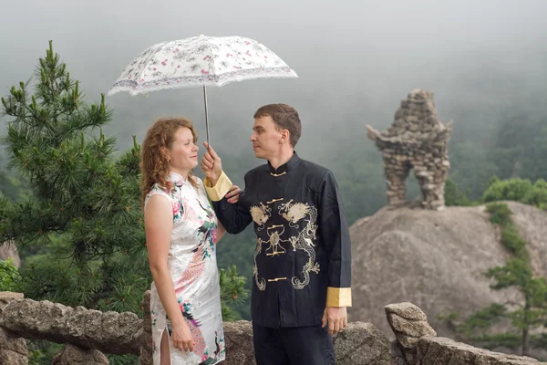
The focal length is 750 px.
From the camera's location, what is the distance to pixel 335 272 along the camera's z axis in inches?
124

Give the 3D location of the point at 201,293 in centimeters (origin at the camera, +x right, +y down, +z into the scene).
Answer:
(-32, 48, 325)

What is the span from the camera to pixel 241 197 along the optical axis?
347 centimetres

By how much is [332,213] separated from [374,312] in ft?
47.3

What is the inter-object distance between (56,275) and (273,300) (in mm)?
4421

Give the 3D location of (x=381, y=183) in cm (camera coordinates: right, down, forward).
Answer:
(609, 8, 4206)

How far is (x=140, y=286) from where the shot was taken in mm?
6707

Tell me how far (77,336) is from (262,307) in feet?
4.66

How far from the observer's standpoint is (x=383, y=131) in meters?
20.4

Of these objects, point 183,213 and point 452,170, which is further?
point 452,170

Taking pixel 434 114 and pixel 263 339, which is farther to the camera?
pixel 434 114

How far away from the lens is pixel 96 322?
418cm

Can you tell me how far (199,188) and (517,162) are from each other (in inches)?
1588

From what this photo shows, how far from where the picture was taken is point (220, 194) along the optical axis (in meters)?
3.45

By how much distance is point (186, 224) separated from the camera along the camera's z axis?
10.4 feet

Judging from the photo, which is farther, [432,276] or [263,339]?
[432,276]

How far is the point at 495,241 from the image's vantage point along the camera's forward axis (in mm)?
19953

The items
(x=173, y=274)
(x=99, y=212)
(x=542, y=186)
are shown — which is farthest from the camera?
(x=542, y=186)

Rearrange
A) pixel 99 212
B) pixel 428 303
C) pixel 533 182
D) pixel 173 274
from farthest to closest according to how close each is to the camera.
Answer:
1. pixel 533 182
2. pixel 428 303
3. pixel 99 212
4. pixel 173 274

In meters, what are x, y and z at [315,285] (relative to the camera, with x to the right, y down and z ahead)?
(0.18, 0.44, 3.22)

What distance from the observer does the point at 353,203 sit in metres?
41.3

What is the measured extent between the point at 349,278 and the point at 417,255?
15.7 metres

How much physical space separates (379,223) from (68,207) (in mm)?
14132
